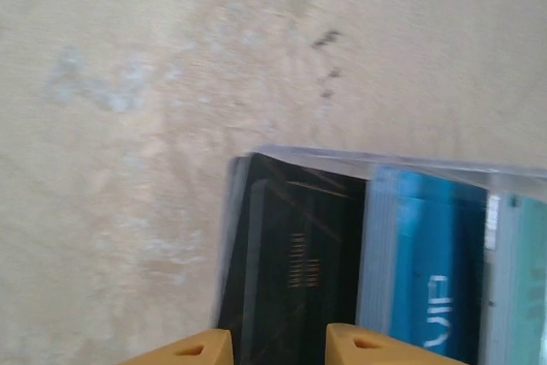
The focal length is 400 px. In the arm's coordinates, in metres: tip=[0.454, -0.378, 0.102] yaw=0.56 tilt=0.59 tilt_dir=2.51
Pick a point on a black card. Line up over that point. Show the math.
Black card: pixel (292, 260)
Where the gripper would land: (278, 338)
Error right in the image ≈ 0.002 m
Error up in the image ≈ 0.019 m
Image right, in the arm's axes = (cos(yaw), sin(yaw)) = (cos(0.56), sin(0.56)) = (0.847, 0.531)
Image up, in the arm's axes = (-sin(yaw), cos(yaw)) = (-0.531, 0.847)
Move = error right × image right + error up × image up = 0.002 × (0.847, 0.531) + 0.019 × (-0.531, 0.847) = (-0.008, 0.017) m
Target = tip + move = (0.454, -0.378) + (-0.008, 0.017) = (0.446, -0.361) m
Length of the move = √((-0.008)² + 0.017²) = 0.019 m
Lined up already (within 0.02 m)? 0.019 < 0.02, so yes
